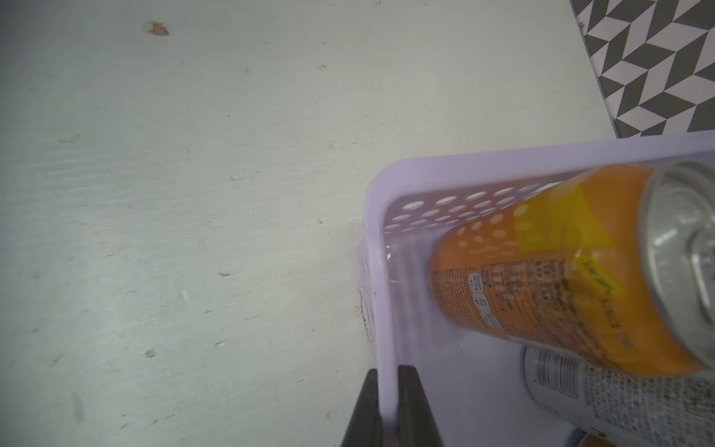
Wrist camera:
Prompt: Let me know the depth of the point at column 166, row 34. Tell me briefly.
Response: Estimated at 15.6 cm.

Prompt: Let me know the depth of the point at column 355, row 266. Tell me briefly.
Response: Estimated at 16.2 cm.

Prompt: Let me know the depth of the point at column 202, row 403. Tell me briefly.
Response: Estimated at 12.8 cm.

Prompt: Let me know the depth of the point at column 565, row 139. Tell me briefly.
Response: Estimated at 24.6 cm.

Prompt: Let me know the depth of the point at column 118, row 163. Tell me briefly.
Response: Estimated at 13.7 cm.

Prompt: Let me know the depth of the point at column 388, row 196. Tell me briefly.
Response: Estimated at 8.7 cm.

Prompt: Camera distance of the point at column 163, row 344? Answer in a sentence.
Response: It's roughly 12.8 cm from the lens.

